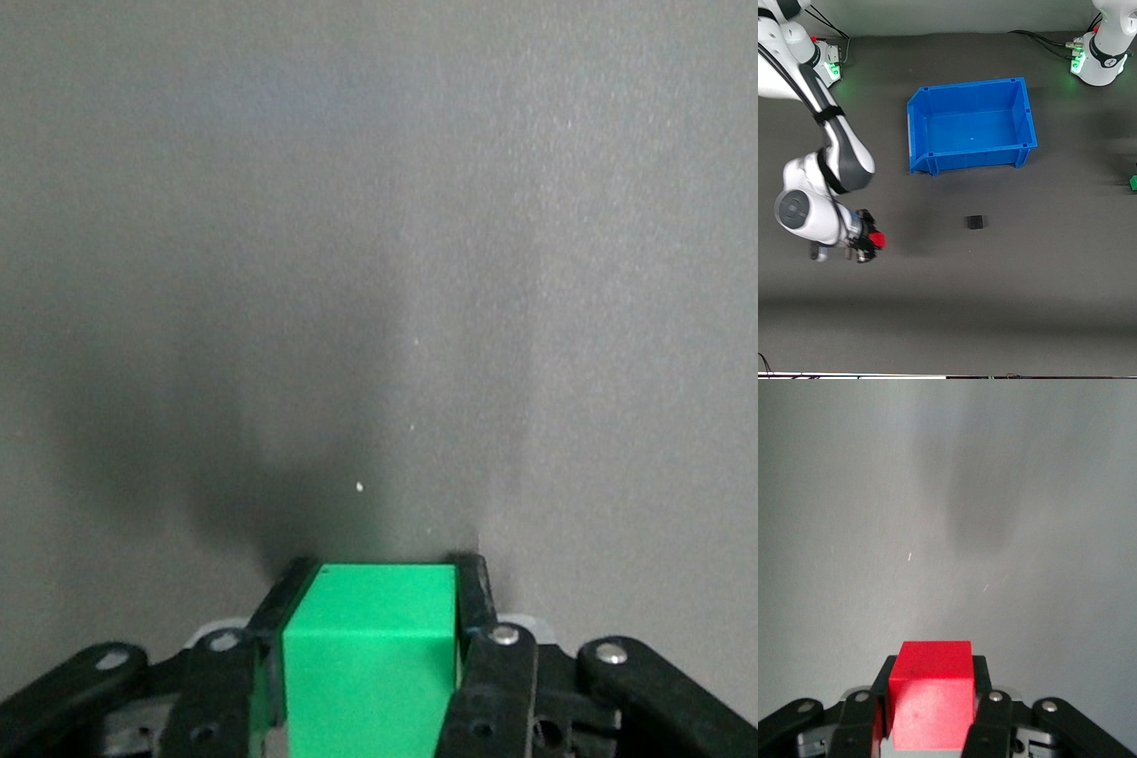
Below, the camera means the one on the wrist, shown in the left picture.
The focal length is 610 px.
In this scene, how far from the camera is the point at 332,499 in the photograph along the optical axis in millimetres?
156

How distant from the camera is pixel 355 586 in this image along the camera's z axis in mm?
144

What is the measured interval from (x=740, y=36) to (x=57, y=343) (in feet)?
0.600

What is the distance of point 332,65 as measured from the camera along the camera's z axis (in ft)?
0.480

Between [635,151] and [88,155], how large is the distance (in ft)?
0.433

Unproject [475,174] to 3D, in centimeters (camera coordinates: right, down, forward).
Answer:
(2.4, -5.0, 14.8)

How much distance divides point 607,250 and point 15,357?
0.148 metres

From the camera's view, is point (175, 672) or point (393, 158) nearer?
point (175, 672)

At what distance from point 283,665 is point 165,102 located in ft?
0.425

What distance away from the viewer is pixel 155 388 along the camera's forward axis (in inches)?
6.08

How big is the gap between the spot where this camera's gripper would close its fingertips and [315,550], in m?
0.028

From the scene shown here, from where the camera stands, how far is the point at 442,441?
154 millimetres

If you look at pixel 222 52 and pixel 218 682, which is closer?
pixel 218 682

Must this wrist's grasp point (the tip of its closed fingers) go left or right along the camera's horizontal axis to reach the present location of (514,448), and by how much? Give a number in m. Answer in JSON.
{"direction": "right", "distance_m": 0.032}

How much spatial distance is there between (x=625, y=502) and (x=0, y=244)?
0.167 m

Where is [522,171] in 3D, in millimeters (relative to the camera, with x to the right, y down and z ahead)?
(35, -51, 148)

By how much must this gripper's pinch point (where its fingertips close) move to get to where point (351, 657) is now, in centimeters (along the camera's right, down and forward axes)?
(-0.8, -0.8, -4.1)

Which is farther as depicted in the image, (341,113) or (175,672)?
(341,113)

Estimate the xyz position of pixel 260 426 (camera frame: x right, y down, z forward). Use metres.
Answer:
(-0.029, 0.012, 0.155)

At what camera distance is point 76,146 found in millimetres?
149

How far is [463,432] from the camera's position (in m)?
0.154

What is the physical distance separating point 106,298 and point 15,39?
6.1cm

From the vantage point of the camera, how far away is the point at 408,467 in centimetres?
15.5

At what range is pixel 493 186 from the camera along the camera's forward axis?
149mm
